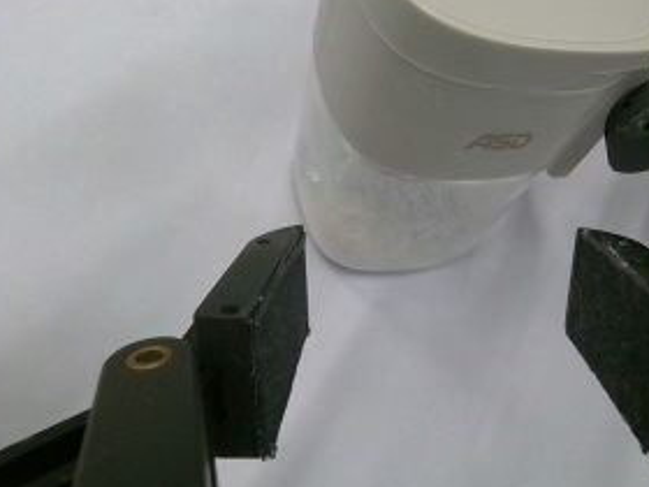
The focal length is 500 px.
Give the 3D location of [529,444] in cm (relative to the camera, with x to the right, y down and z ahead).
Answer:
(7.5, 7.3, 17.3)

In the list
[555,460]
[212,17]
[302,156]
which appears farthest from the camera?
[212,17]

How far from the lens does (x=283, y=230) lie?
0.110 m

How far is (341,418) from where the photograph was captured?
0.168 m

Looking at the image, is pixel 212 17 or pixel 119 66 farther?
pixel 212 17

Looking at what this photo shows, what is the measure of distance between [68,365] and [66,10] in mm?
155

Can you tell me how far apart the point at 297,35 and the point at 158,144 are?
0.296ft

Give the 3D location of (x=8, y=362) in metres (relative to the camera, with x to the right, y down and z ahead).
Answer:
(-0.094, 0.036, 0.163)

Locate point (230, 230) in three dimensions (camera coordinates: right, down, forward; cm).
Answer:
(-3.4, -0.5, 19.5)

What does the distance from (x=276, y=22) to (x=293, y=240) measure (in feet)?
0.601

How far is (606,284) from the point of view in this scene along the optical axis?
0.282 feet

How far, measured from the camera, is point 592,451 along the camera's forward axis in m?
0.175

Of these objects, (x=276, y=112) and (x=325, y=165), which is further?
(x=276, y=112)

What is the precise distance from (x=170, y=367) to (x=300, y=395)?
106mm

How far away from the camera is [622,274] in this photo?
3.17 inches

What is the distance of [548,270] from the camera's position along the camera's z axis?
8.20 inches

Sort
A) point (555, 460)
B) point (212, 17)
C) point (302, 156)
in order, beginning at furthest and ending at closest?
point (212, 17) → point (302, 156) → point (555, 460)

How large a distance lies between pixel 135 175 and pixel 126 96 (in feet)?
0.126

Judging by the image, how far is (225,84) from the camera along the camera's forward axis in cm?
22.7

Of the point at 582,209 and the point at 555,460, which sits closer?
the point at 555,460

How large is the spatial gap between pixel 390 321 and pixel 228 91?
0.121 metres

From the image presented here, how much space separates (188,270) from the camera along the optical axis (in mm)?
186

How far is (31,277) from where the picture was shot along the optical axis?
0.177 meters
